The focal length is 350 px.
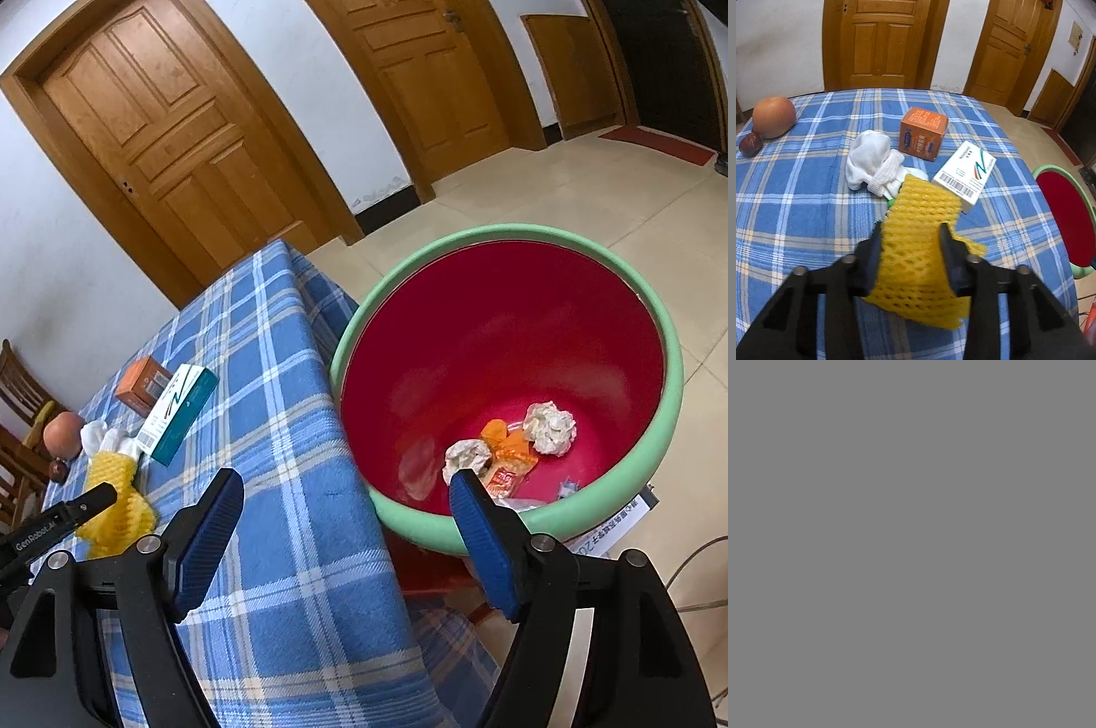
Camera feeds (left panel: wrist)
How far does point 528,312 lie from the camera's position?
29.6cm

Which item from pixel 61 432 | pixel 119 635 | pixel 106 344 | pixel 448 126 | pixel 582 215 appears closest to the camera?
pixel 119 635

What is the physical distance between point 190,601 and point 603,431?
0.38 metres

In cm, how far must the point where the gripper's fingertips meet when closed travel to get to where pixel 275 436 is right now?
9.0

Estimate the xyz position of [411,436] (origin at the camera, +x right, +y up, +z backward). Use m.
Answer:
(0.048, -0.073, -0.345)

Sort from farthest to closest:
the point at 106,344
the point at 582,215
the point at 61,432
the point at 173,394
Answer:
the point at 106,344 → the point at 582,215 → the point at 61,432 → the point at 173,394

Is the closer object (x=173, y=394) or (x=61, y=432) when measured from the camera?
(x=173, y=394)

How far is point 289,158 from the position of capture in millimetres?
1500

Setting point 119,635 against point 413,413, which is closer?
point 119,635

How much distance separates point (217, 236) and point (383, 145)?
38.05 inches

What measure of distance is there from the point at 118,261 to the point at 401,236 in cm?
135.4

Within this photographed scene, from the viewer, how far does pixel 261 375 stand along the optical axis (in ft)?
0.82

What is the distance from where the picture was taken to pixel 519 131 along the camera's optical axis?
162.6 centimetres

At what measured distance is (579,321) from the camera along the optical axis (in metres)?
0.26

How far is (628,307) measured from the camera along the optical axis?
184mm

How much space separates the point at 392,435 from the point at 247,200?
167.8 centimetres

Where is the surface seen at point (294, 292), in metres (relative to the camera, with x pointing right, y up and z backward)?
(-0.065, 0.068, -0.318)

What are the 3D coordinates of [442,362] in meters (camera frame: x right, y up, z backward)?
(0.079, 0.002, -0.342)

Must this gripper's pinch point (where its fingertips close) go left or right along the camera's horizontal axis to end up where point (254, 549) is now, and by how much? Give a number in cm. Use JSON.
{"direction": "left", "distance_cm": 5.3}

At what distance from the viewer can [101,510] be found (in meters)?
0.18

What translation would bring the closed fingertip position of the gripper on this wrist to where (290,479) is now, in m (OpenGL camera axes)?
(-0.036, -0.019, -0.050)

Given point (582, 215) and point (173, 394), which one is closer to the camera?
point (173, 394)

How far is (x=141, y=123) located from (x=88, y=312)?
101.8cm

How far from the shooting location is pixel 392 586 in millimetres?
123

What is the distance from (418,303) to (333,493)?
19.3 cm

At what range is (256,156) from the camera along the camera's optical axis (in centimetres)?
144.3

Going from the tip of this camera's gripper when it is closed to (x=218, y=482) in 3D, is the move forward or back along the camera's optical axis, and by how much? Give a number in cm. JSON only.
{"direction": "back", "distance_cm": 3.1}
